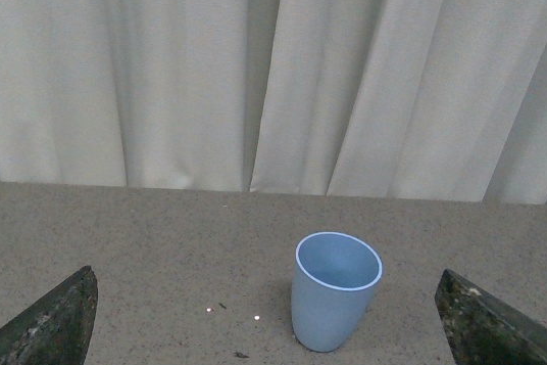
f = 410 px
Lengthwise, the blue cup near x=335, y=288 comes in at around 4.6 inches.
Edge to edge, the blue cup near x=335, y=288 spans 2.7 inches.
